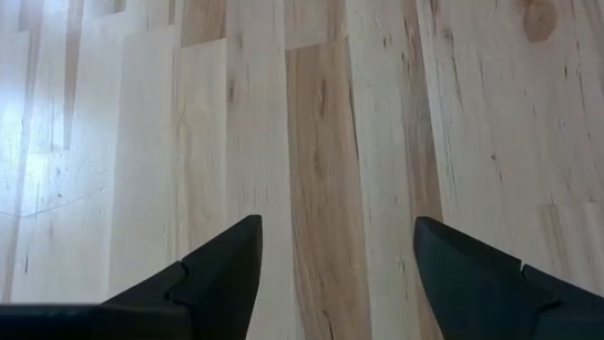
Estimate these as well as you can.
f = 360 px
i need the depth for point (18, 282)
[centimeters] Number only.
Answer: 27
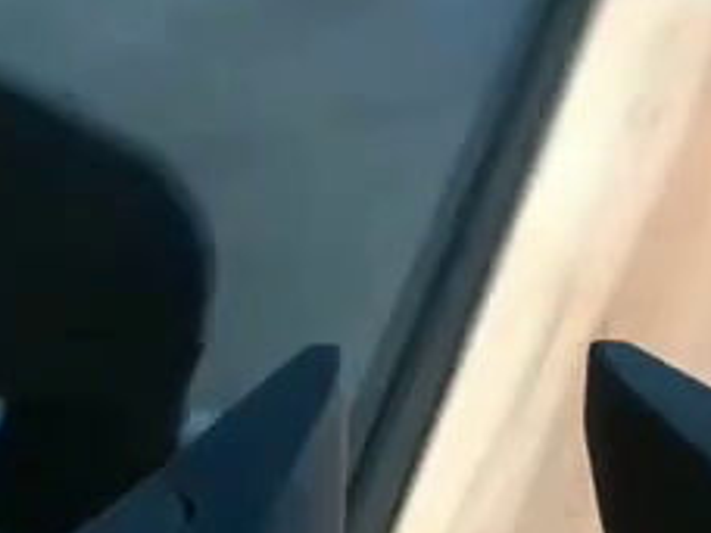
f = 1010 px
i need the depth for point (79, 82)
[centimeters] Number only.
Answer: 141
